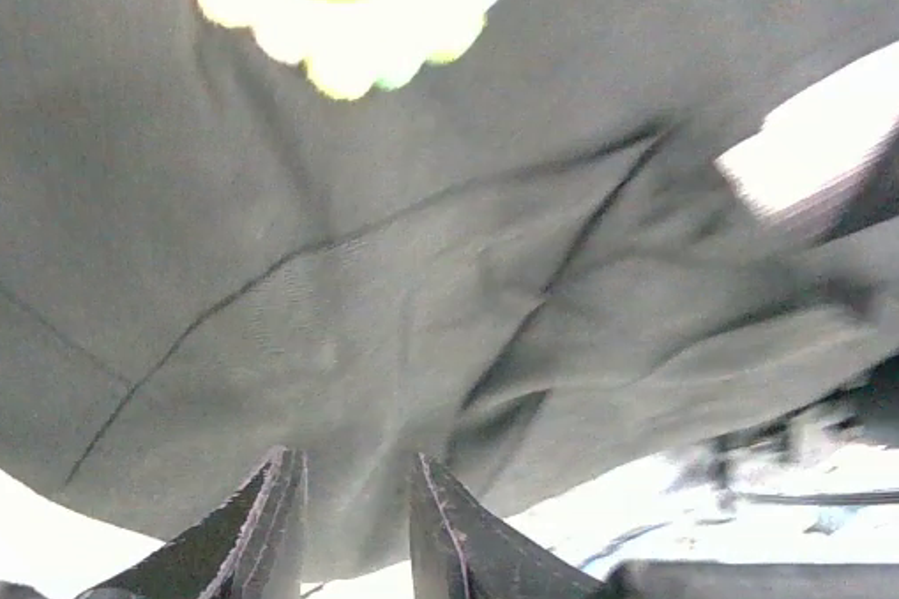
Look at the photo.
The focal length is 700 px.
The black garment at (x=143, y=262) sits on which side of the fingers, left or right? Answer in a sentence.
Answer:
In this image, the black garment at (x=143, y=262) sits on the gripper's left.
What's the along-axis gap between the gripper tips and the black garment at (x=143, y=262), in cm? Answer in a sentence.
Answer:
The gripper's remaining advance to be level with the black garment at (x=143, y=262) is 4.6 cm.
